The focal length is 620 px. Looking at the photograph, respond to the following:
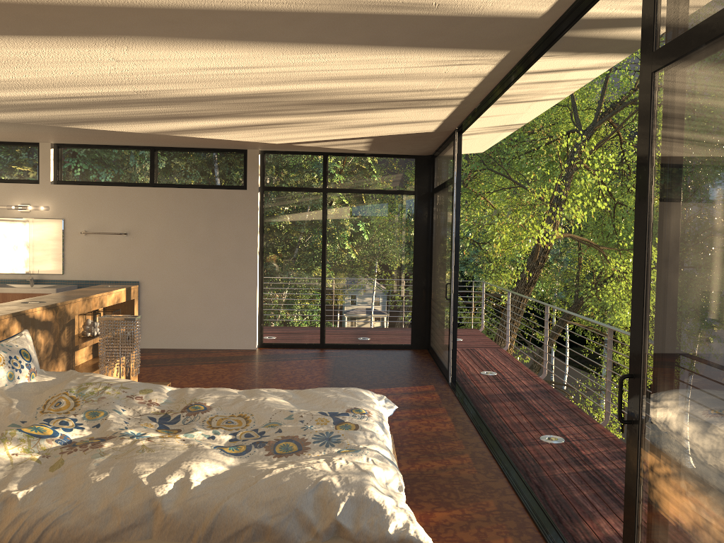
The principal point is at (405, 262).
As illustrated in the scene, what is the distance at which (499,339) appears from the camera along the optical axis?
430 inches

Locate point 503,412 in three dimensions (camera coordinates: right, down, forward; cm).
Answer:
(81, 125, 517)

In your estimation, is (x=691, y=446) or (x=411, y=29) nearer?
(x=691, y=446)

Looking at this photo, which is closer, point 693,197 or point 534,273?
point 693,197

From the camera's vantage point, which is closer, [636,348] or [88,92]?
[636,348]

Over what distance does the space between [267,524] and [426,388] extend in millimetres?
4066

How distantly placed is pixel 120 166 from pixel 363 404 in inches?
231

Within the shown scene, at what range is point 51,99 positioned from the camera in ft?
10.4

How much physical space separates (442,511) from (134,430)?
1608 mm

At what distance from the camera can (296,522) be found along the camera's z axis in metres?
2.00

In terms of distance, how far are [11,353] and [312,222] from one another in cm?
498

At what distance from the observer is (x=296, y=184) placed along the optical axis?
785 centimetres

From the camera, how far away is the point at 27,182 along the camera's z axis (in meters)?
7.57

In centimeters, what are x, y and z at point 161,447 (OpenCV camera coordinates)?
(-92, 70, 235)

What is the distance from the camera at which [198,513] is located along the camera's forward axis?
1984 millimetres

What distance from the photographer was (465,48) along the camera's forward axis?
10.6 ft

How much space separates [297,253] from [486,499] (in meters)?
5.00

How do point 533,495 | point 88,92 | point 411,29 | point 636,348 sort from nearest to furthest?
point 636,348 < point 411,29 < point 88,92 < point 533,495

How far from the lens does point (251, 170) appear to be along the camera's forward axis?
303 inches

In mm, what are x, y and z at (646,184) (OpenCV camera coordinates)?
(780, -252, 2022)

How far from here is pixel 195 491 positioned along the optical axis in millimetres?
2058

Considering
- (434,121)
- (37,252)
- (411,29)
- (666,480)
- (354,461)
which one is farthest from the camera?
(37,252)

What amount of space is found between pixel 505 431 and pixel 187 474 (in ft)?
9.73
